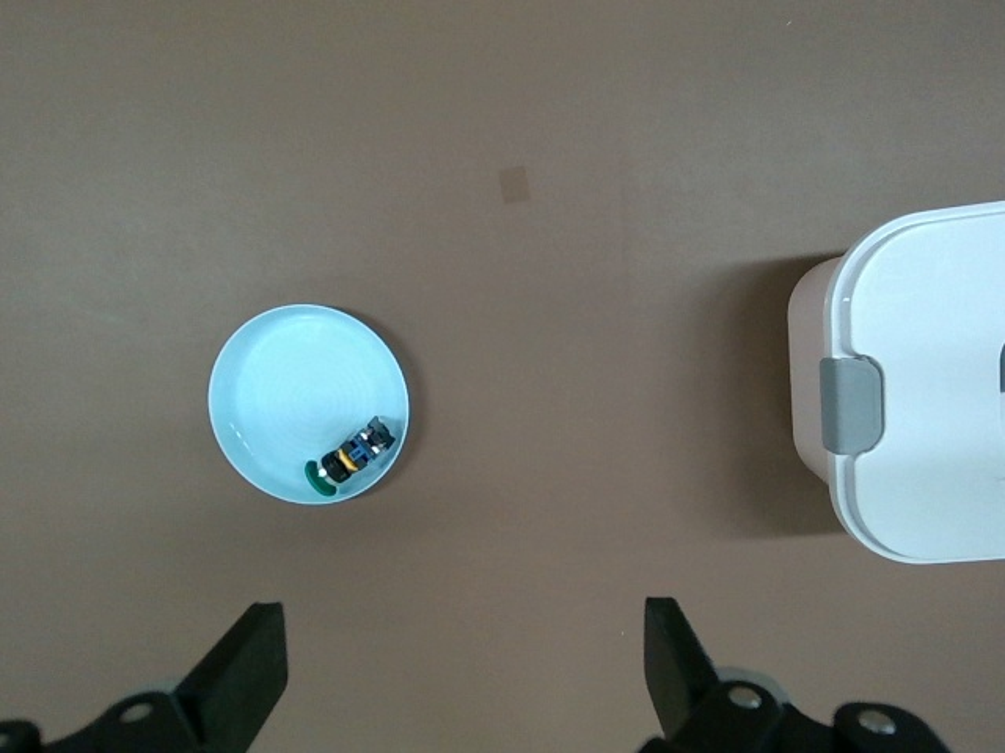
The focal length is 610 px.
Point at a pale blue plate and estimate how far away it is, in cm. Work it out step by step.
Pixel: (302, 377)
Endpoints: (309, 305), (309, 504)
Span in pixels = 504 − 305 = 199 px
Actual span ≈ 18.3 cm
Depth = focal length × actual span / span in pixels = 610 × 18.3 / 199 = 56.1 cm
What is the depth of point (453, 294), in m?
0.548
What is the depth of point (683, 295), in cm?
53.9
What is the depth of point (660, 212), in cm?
53.0
